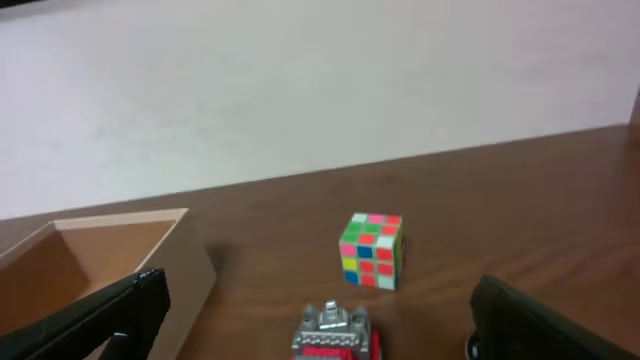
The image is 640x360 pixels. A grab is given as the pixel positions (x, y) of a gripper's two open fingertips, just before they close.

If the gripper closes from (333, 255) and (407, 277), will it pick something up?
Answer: Yes

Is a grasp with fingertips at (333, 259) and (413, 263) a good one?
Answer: Yes

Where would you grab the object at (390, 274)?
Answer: [[337, 249], [416, 253]]

